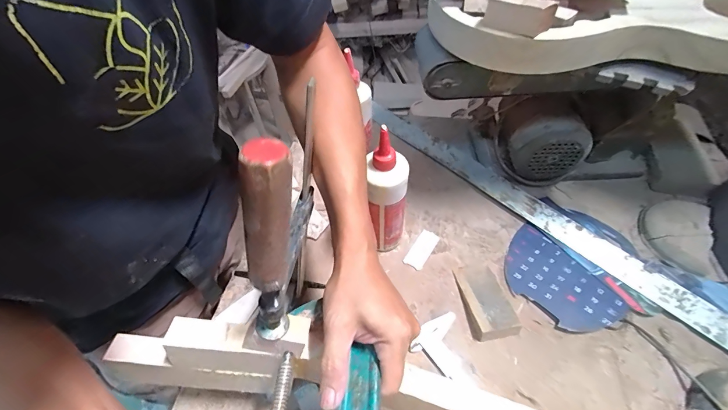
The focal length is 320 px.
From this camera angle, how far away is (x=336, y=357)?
260 millimetres

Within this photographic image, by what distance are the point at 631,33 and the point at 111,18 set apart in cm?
47.2

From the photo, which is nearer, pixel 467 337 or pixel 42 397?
pixel 42 397

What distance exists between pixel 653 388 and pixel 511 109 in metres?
0.445

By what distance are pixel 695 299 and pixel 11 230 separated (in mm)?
736

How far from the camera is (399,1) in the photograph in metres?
1.340

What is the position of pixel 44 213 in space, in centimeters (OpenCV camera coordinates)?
(-19.9, 0.5, 20.2)

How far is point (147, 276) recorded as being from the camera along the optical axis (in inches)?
13.21

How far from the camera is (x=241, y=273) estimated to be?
0.545 meters

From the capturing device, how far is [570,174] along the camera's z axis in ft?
2.031

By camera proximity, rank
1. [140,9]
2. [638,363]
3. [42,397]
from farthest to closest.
[638,363]
[42,397]
[140,9]

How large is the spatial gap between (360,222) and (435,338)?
0.245 metres

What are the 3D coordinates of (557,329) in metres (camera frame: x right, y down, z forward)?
(0.275, 0.177, 0.462)

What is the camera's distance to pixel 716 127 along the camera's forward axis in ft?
2.316

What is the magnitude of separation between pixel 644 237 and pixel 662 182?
0.143m

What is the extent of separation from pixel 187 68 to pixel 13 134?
0.110 meters

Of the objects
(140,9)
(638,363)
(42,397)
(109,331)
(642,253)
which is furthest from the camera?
(642,253)

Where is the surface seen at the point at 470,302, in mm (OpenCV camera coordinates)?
(159, 146, 485)

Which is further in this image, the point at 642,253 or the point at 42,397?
the point at 642,253

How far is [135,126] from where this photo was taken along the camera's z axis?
0.226 meters

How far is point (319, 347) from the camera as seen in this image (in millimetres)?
316

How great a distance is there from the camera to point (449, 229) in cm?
57.6

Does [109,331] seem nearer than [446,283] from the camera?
Yes
